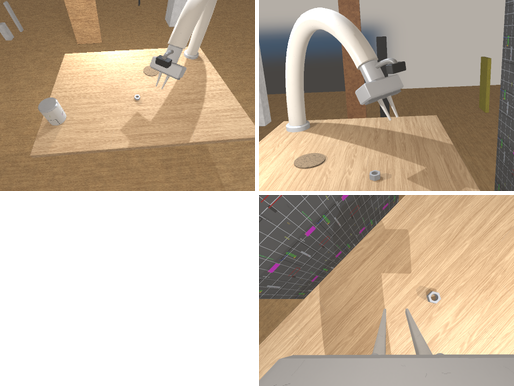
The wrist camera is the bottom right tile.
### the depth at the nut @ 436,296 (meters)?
about 0.235 meters

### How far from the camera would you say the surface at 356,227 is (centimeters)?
about 58.3 centimeters

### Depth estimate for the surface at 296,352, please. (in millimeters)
about 255 millimeters

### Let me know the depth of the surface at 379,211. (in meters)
about 0.626 meters

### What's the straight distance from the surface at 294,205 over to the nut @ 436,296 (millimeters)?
about 520 millimeters

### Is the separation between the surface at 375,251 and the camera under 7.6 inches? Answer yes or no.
no

